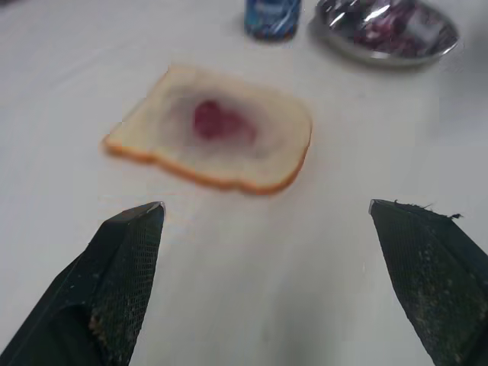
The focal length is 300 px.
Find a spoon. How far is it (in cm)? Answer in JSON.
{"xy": [380, 32], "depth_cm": 33.2}
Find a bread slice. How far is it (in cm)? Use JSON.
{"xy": [249, 149], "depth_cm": 22.0}
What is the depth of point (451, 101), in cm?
28.4
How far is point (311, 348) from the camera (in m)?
0.151
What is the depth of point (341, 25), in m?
0.337
